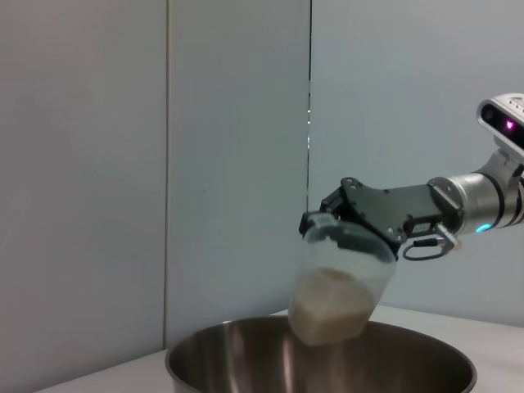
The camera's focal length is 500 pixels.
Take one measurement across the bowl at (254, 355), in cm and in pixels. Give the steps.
True size ≈ 21.1 cm
Opposite edges: (167, 354), (463, 354)
Size in pixels = 463 - 167 = 296 px
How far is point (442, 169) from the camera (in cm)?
84.1
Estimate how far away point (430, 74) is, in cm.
85.0
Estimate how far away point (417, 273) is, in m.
0.87
